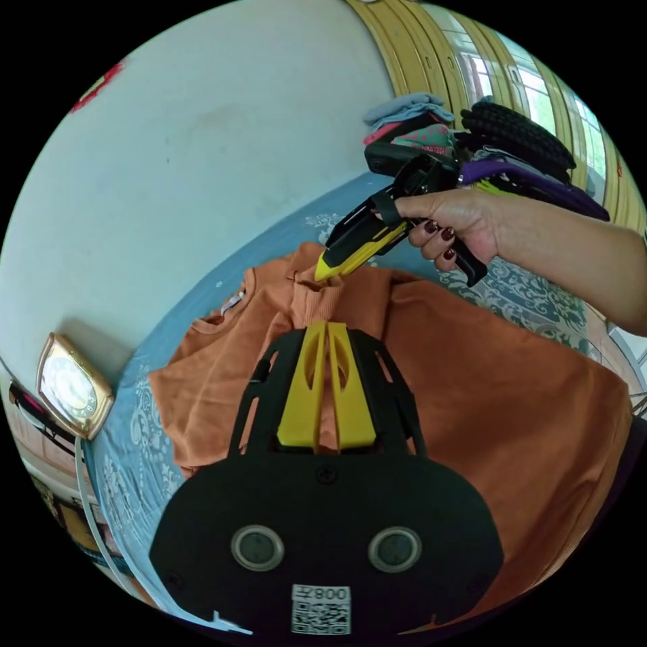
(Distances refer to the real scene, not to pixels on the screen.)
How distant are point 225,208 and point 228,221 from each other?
5.3 centimetres

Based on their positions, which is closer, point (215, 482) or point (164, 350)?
point (215, 482)

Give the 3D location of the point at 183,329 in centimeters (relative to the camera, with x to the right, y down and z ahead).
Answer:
(-43.9, 1.3, 50.4)

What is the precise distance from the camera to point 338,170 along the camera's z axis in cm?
80.0

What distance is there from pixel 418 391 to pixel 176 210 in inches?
33.86

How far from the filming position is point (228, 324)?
42.1 centimetres

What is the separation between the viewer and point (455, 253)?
153mm

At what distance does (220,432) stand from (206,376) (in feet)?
0.430

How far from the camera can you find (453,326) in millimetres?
244

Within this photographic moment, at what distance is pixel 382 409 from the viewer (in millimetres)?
69

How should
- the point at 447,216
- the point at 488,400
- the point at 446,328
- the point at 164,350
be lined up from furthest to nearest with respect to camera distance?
1. the point at 164,350
2. the point at 446,328
3. the point at 488,400
4. the point at 447,216

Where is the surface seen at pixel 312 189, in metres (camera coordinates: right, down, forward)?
(-0.052, -0.634, 0.779)

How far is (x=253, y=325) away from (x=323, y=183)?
2.703 feet

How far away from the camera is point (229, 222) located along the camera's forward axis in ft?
2.091

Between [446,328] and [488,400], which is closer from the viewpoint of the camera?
[488,400]

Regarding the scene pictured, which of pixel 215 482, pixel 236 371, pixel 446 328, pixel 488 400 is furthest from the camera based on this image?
pixel 236 371

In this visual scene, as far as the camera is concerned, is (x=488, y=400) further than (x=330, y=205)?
No

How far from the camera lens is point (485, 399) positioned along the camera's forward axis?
6.87 inches

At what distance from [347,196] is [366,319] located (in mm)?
685

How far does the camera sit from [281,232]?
0.651 meters

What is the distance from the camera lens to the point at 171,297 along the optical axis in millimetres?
608

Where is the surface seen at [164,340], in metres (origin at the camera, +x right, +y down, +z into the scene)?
(-0.547, 0.050, 0.518)

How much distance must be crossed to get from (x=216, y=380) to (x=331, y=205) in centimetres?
71.8
